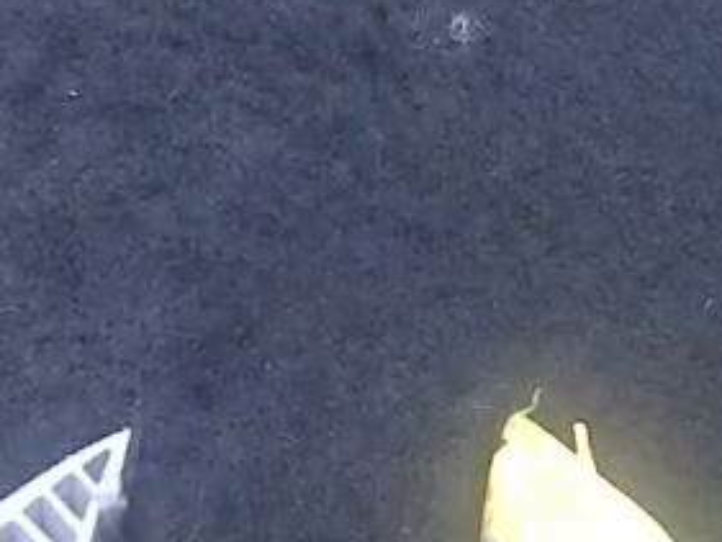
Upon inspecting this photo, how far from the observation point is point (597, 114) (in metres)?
0.253

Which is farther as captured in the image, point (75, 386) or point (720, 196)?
point (720, 196)

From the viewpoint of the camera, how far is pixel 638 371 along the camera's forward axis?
0.735 feet

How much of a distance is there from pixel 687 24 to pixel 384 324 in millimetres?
119

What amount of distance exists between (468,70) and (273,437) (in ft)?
0.315

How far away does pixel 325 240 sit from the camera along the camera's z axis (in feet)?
0.699

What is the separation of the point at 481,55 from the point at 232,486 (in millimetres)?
113

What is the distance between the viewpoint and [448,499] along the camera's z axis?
0.197m

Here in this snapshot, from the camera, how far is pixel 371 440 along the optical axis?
0.646ft

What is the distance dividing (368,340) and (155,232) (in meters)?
0.042

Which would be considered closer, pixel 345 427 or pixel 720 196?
pixel 345 427

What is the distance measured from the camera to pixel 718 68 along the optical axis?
274mm

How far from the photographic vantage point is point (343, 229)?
21.6 centimetres

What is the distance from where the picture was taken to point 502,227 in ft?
0.752

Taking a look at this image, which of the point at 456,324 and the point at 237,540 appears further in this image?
the point at 456,324

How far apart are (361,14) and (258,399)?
0.092 meters

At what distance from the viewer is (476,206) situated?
0.229 meters

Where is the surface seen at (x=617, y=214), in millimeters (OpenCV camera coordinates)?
(52, -11, 241)

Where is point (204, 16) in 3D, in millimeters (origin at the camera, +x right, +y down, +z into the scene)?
(-31, -50, 229)

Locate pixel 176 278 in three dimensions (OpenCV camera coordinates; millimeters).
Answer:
(-32, 1, 199)
